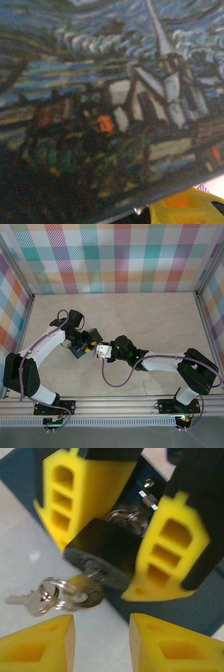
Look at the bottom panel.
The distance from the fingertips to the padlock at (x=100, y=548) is 3 centimetres.
